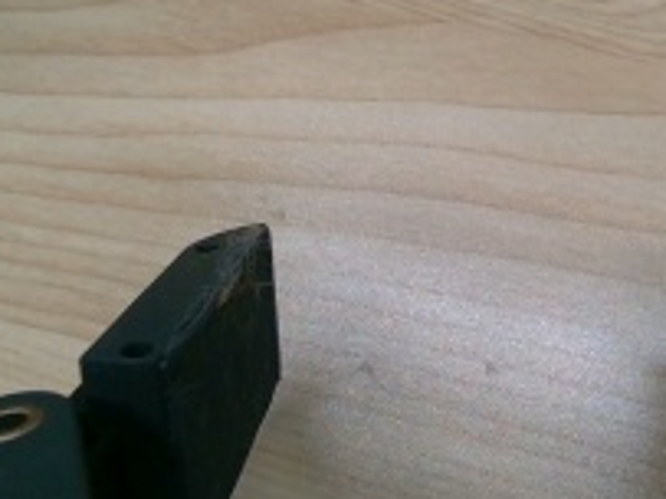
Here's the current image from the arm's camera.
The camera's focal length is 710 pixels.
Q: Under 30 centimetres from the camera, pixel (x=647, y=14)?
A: yep
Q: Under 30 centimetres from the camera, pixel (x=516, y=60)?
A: yep
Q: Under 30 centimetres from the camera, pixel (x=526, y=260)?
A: yep
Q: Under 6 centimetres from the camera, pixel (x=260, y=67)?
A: nope
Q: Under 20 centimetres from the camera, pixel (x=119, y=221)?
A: yep
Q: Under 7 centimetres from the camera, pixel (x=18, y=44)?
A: nope
